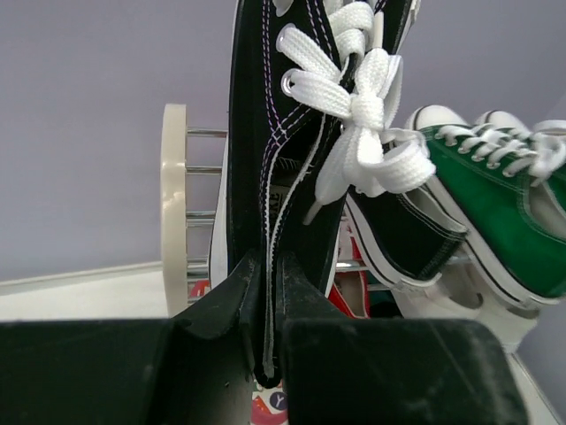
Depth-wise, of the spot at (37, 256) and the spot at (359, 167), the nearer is the spot at (359, 167).
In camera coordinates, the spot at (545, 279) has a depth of 10.7 inches.
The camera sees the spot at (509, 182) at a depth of 12.2 inches.
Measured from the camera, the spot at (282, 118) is 4.7 inches away.
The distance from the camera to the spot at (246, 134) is 5.2 inches.
